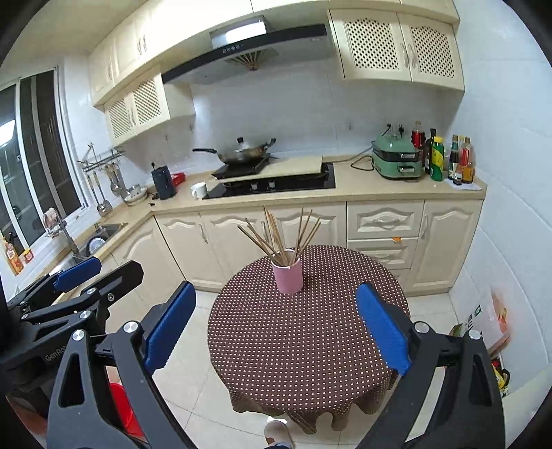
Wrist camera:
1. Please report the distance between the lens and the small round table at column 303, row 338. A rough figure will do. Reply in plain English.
The depth of the small round table at column 303, row 338 is 46 centimeters.
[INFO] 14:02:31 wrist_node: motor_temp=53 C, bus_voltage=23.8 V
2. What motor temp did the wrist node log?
The wrist node logged a motor temp of 53 C.
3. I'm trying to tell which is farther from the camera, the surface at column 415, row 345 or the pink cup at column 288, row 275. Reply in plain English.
As for the surface at column 415, row 345 and the pink cup at column 288, row 275, the farther away is the pink cup at column 288, row 275.
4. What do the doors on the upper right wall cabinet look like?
They're cream with a lattice-patterned panel in each door.
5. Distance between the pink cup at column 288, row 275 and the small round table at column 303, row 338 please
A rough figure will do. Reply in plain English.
In the real scene, the pink cup at column 288, row 275 and the small round table at column 303, row 338 are separated by 17 centimeters, point to point.
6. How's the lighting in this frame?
Bright and fairly even
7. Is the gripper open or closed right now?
Open, jaws wide apart
